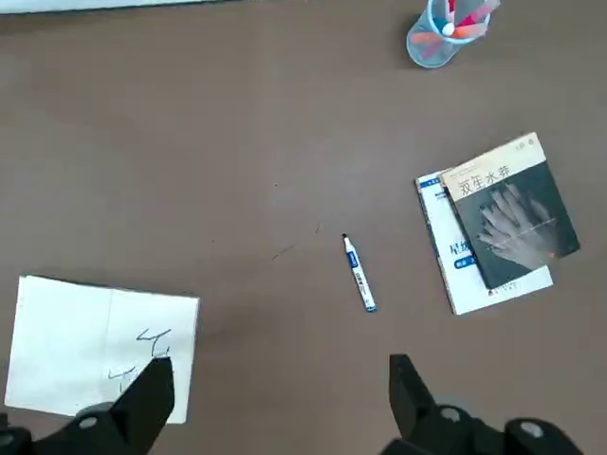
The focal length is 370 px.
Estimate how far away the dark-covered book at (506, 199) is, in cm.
61.1
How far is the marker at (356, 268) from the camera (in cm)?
60.6
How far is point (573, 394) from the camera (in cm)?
63.1
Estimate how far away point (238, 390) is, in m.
0.613
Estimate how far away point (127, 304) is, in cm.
59.2
